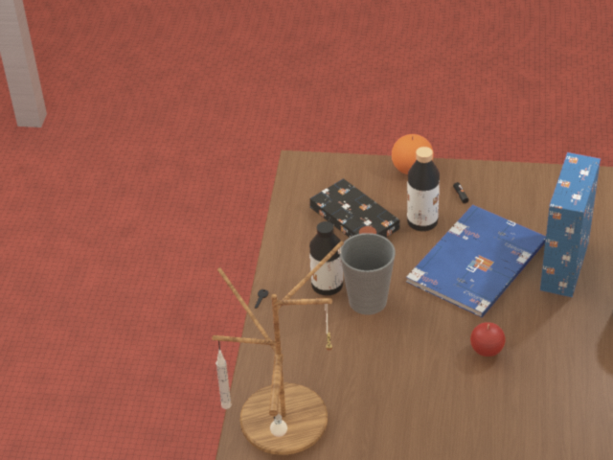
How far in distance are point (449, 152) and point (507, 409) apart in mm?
1701

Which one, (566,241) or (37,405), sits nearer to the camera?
(566,241)

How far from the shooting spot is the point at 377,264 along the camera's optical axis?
89.54 inches

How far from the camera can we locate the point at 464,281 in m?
2.51

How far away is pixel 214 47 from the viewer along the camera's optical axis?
170.83 inches

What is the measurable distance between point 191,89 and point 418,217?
5.661 ft

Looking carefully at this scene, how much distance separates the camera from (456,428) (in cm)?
227.9

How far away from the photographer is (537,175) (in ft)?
8.96

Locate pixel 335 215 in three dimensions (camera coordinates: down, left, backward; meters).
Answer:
(-0.028, -0.056, -2.632)

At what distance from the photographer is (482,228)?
8.556ft

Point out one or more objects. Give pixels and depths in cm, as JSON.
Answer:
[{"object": "book", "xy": [476, 261], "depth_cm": 254.5}, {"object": "bottle", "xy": [331, 269], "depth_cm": 246.9}]

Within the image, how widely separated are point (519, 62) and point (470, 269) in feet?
5.98

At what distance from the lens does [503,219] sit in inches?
103.26

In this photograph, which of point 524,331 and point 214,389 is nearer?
point 524,331

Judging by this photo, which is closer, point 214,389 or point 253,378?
point 253,378

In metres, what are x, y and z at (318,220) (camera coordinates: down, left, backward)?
(-0.018, -0.023, -2.660)

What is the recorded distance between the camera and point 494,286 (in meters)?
2.50

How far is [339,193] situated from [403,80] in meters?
1.56
